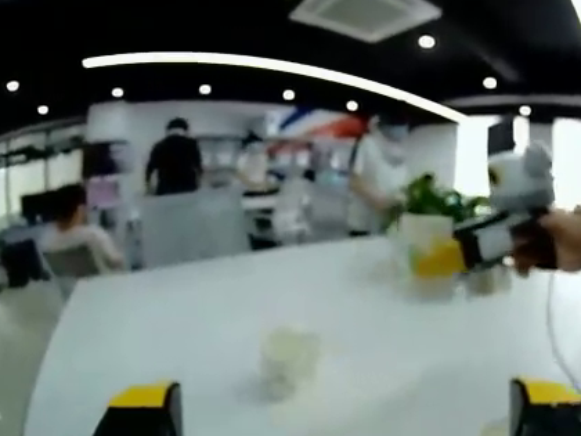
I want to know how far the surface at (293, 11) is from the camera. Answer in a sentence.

The depth at the surface at (293, 11) is 2.075 metres.

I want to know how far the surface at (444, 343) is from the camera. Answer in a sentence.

The depth at the surface at (444, 343) is 0.478 metres.

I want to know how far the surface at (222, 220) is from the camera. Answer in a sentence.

The depth at the surface at (222, 220) is 1.172 metres.

